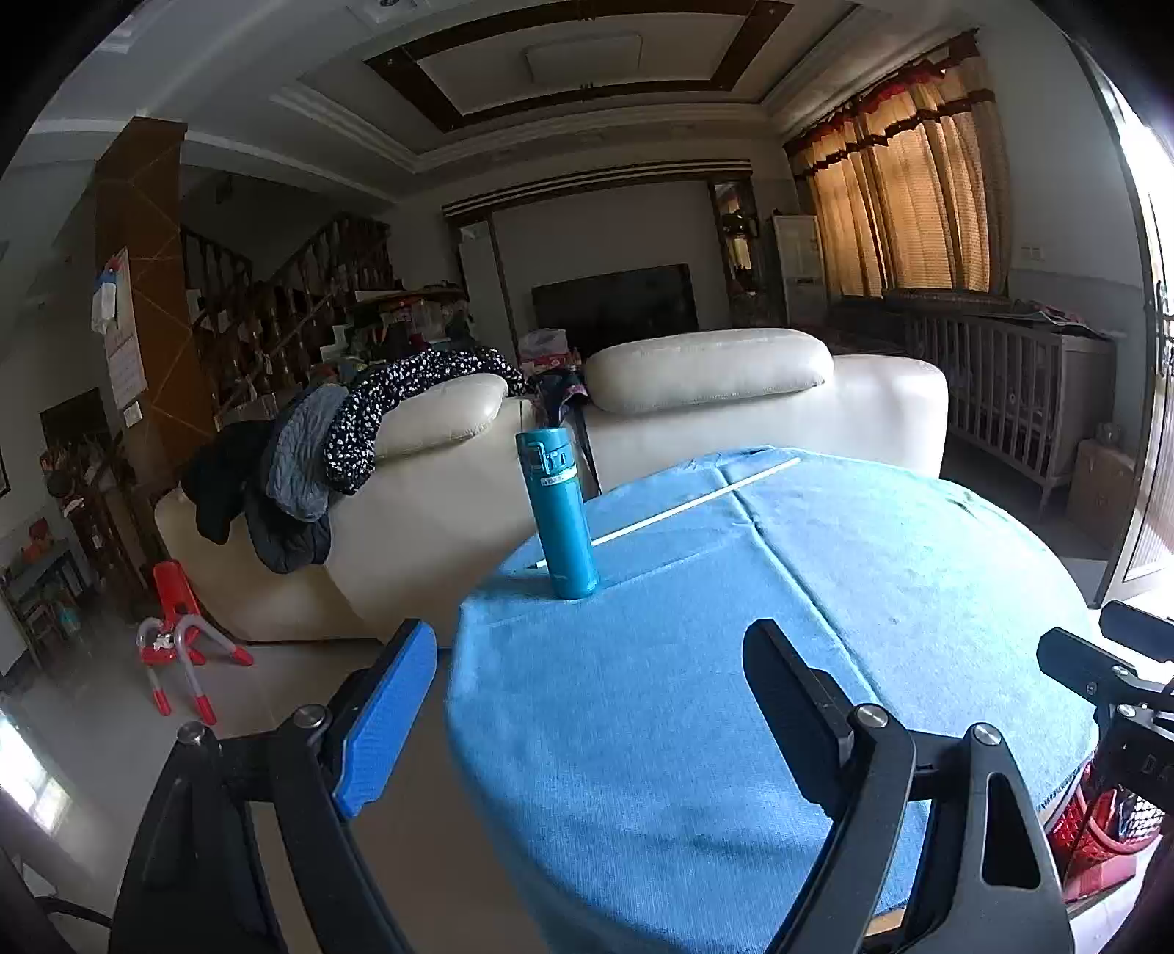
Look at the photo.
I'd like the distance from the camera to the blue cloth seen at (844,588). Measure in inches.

19.3 in

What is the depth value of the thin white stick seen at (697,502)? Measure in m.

0.771 m

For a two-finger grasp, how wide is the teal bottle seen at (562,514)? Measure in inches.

2.4 in

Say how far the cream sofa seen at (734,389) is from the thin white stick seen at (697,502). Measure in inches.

10.3 in

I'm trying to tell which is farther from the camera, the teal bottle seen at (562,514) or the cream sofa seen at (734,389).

the cream sofa

